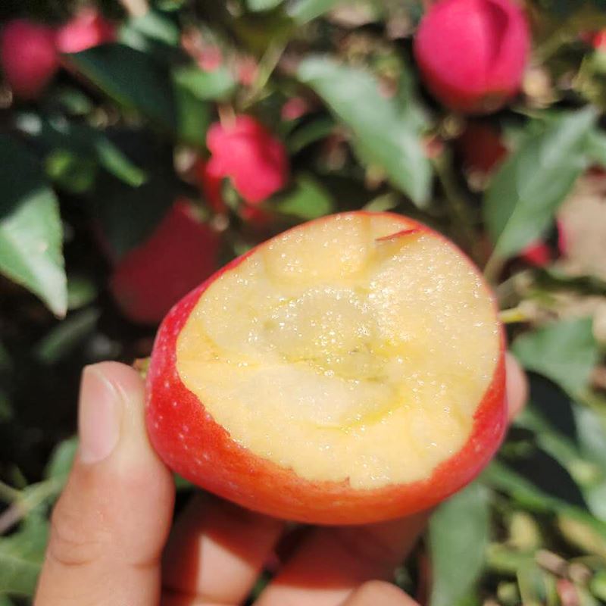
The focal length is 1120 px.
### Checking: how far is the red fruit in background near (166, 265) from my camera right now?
42.1 centimetres.

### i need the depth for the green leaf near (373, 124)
39.8 centimetres.

